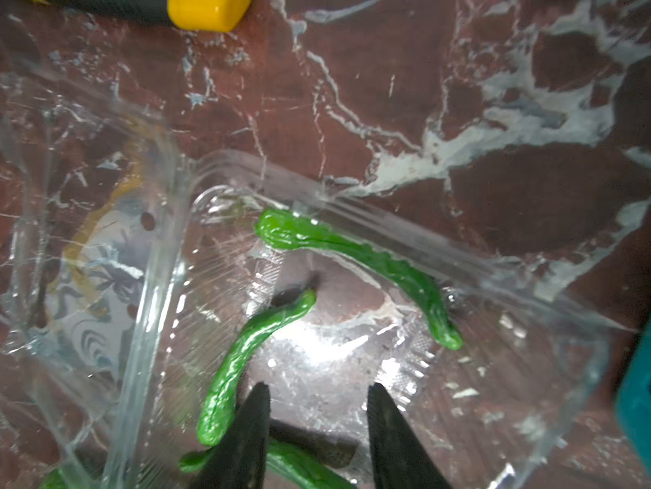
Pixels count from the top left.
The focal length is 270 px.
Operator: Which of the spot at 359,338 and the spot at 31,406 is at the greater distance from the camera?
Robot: spot at 31,406
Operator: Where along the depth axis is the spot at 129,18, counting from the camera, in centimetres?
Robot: 12.8
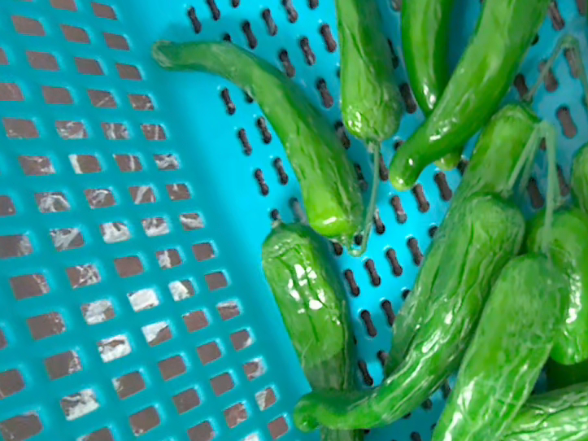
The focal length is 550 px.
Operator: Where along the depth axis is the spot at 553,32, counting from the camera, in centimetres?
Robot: 16.7
